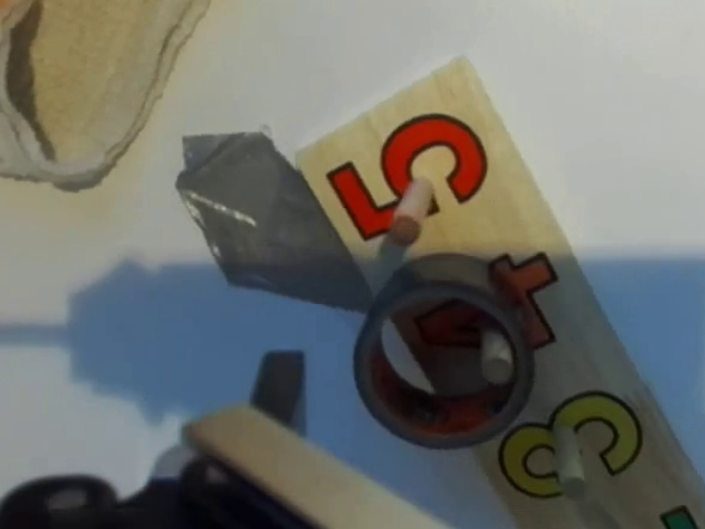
**Question:** i need the depth for the spot at pixel (430,321)
(Unit: inches) Use a full sentence.
**Answer:** Relative to the camera, the spot at pixel (430,321) sits at a depth of 9.5 inches.

**Question:** Between the spot at pixel (658,91) and the spot at pixel (117,528), what's closest to the camera? Use a full sentence.
**Answer:** Of the spot at pixel (117,528) and the spot at pixel (658,91), the one nearer the lens is the spot at pixel (117,528).

**Question:** What's the camera's distance to the spot at pixel (269,287)? (Unit: inches) Use a full sentence.
**Answer:** The spot at pixel (269,287) lies at roughly 10.2 inches from the camera.

**Question:** Is the spot at pixel (332,387) nearer than 20 inches to the camera or not? Return a boolean.
**Answer:** true

**Question:** the depth at the spot at pixel (158,222)? (Unit: inches) Use a full sentence.
**Answer:** The scene depth at the spot at pixel (158,222) is 10.3 inches.

